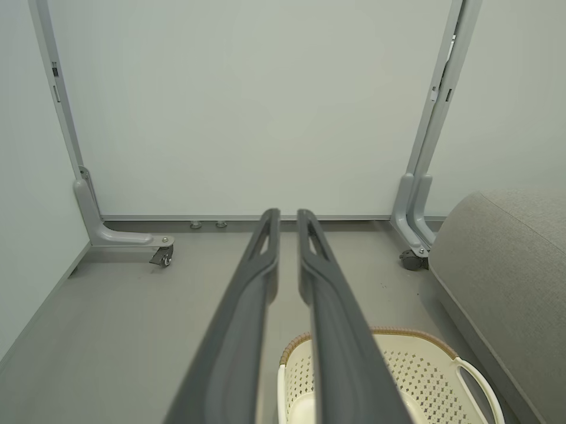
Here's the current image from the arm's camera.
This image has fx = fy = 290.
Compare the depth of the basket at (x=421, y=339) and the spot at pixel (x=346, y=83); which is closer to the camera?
the basket at (x=421, y=339)
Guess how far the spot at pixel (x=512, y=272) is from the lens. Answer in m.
around 0.491 metres
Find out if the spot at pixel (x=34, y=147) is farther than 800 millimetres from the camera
no
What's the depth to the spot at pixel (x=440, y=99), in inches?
around 32.0 inches
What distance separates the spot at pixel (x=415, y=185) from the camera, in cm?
around 93.7 centimetres
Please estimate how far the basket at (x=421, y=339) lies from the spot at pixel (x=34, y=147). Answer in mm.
around 797 millimetres
